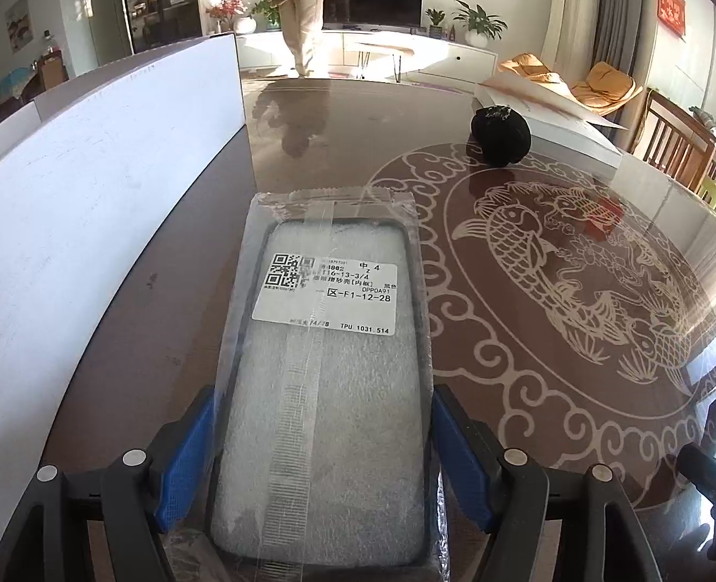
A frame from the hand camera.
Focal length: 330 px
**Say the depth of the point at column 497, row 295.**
About 0.164 m

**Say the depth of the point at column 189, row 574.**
About 0.069 m

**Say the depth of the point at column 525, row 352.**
About 0.143 m

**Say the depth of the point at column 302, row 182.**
About 0.219 m

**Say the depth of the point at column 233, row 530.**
About 0.078 m

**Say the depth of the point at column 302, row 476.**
About 0.091 m

